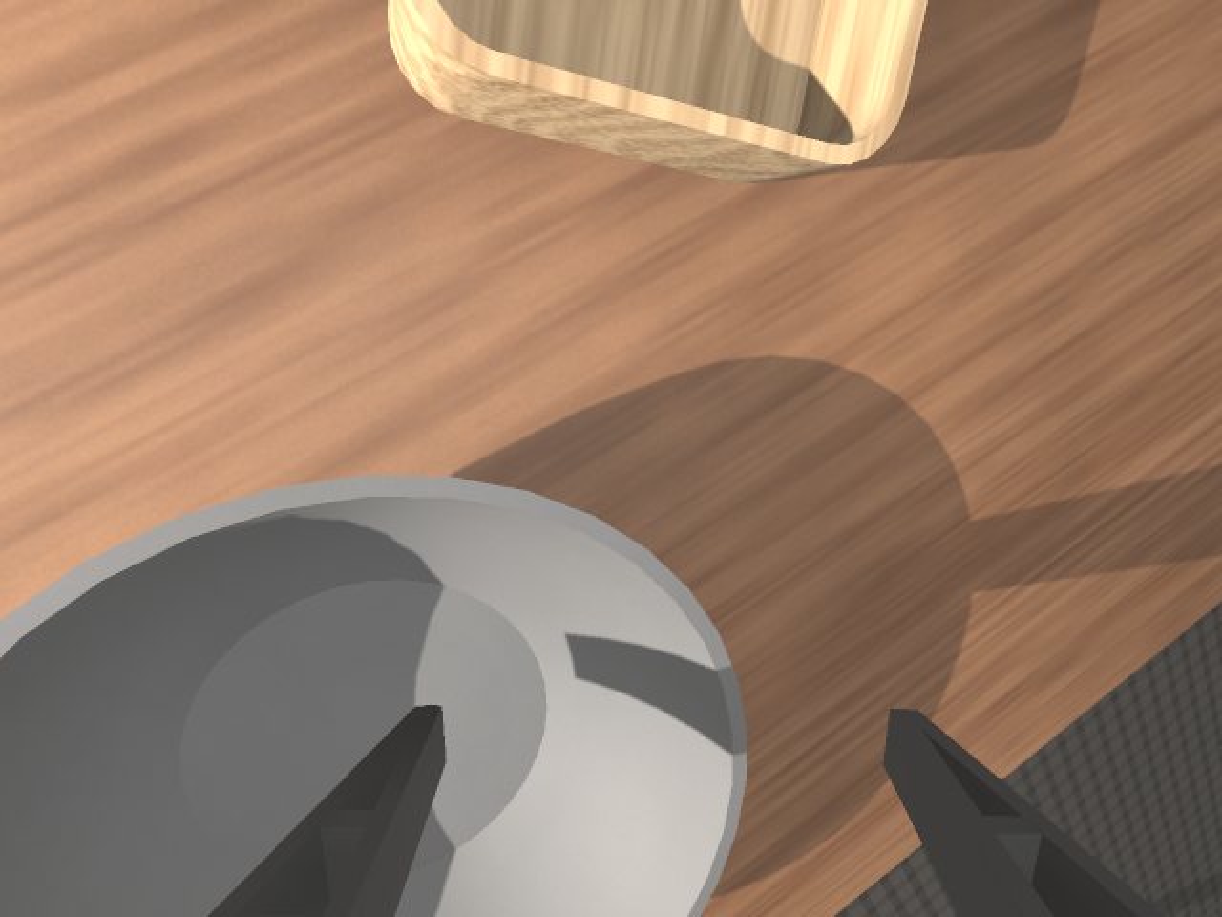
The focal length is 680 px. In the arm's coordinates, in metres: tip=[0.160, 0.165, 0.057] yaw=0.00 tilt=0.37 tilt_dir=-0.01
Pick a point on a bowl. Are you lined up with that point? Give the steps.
Bowl: at (319, 654)
Spot straight below the gripper: (616, 664)
Error right in the image ≈ -0.055 m
Error up in the image ≈ 0.008 m
Image right, in the arm's axes = (cos(yaw), sin(yaw)) = (cos(0.00), sin(0.00)) = (1.000, 0.000)
Image up, in the arm's axes = (-sin(yaw), cos(yaw)) = (0.000, 1.000)
Move = error right × image right + error up × image up = -0.055 × (1.000, 0.000) + 0.008 × (0.000, 1.000) = (-0.055, 0.008) m
New position = tip + move = (0.160, 0.165) + (-0.055, 0.008) = (0.105, 0.173) m
Distance to move = √((-0.055)² + 0.008²) = 0.056 m
Lined up (within 0.02 m)? 0.056 ≥ 0.02, so no
